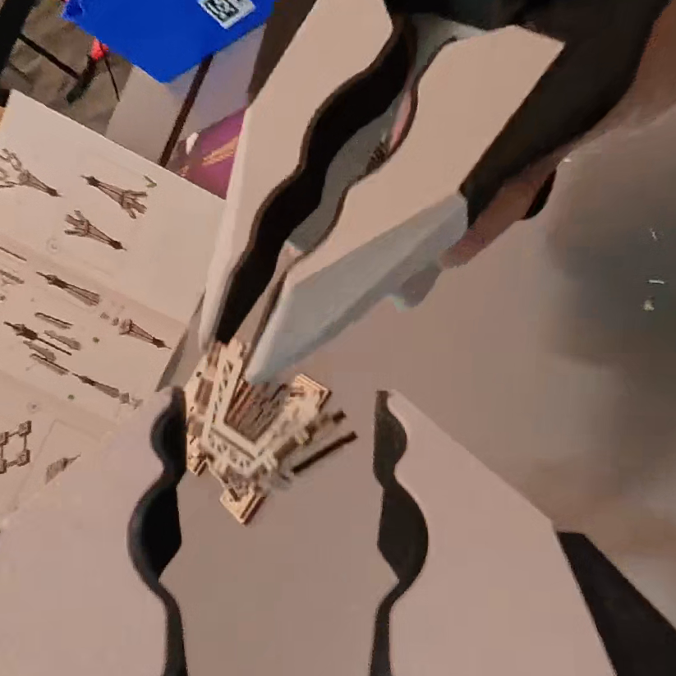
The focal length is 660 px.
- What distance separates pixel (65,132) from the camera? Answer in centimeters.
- 44.5 cm
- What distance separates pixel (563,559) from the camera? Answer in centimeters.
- 8.8 cm
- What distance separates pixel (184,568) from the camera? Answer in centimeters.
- 34.7 cm
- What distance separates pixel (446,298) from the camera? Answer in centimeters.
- 32.5 cm
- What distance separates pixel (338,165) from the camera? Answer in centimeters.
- 19.9 cm
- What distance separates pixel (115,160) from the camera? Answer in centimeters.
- 44.9 cm
